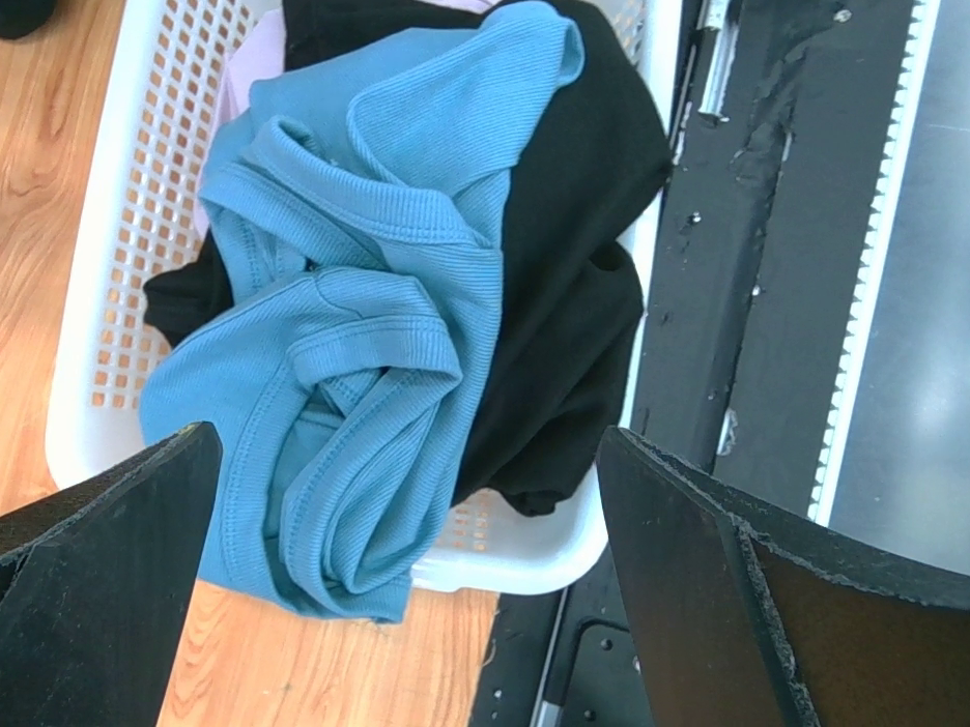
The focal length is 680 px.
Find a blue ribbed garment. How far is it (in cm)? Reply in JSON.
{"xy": [331, 373], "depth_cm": 26.9}
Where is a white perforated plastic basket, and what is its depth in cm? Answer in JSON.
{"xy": [501, 552], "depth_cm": 30.1}
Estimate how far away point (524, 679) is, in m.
0.394
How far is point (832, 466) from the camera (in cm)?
38.0
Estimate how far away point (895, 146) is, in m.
0.393
